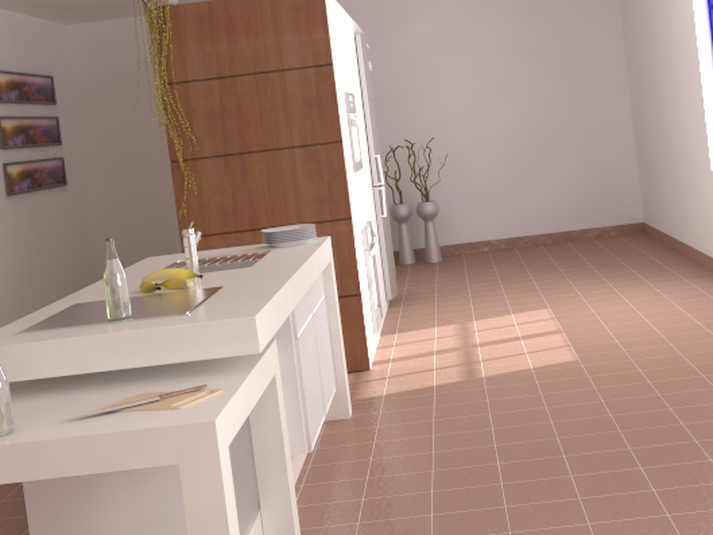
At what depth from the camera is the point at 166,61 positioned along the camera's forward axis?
6153 mm

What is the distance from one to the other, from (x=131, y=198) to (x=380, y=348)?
15.9 ft

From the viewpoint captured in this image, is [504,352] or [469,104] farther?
[469,104]

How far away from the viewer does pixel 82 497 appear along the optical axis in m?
3.30

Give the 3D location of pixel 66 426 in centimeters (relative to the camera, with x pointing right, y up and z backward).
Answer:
(-68, -37, -289)

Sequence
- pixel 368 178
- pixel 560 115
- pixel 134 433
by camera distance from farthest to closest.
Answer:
pixel 560 115
pixel 368 178
pixel 134 433

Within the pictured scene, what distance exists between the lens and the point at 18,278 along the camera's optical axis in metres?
9.11

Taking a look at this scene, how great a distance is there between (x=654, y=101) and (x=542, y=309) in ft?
9.27

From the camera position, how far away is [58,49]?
1058cm

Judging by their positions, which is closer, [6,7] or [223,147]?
[223,147]

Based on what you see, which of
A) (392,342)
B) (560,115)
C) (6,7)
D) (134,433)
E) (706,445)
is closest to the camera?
(134,433)

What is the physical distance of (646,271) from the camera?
8.45 meters

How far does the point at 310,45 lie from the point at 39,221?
4.33 m

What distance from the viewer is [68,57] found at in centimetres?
1083

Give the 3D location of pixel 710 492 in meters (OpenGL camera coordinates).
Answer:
(1.11, -0.70, -3.75)

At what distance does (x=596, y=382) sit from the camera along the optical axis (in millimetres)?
5381

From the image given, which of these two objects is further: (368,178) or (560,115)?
(560,115)

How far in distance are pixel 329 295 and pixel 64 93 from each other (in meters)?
6.12

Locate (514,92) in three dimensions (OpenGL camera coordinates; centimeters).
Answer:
(143, 158, -1069)

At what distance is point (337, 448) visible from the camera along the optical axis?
4861mm

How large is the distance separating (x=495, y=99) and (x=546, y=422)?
6.29m

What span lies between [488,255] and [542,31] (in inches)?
81.9

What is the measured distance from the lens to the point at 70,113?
10.7 meters
